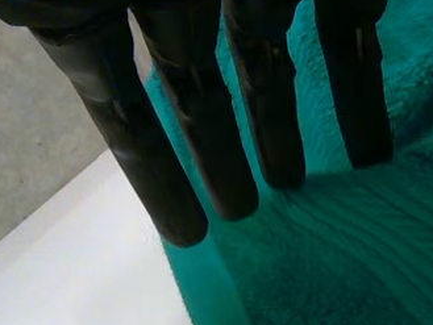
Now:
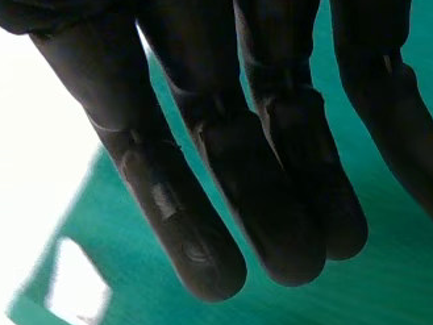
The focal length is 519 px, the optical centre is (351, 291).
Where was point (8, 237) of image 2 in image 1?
out of view
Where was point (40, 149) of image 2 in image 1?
[110, 247]
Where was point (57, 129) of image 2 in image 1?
[134, 229]
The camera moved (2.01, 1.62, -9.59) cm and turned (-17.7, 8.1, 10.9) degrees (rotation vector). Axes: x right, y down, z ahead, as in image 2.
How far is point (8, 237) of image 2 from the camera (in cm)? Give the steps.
In image 1: out of view, so can't triangulate
Depth by eye ~ 36.5 cm
